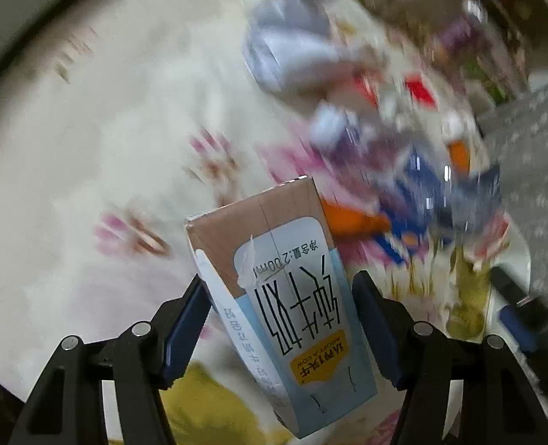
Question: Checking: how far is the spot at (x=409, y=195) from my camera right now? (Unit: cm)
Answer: 21.2 cm from the camera.

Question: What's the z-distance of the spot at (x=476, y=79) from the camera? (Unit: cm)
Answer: The depth is 66.5 cm.

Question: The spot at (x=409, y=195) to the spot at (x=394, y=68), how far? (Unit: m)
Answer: Roughly 0.184 m in a straight line.

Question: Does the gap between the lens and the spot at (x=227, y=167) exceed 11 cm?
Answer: Yes.

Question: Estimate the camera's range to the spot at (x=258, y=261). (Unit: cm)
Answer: 9.0 cm from the camera.

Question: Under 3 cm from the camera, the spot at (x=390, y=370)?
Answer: No.

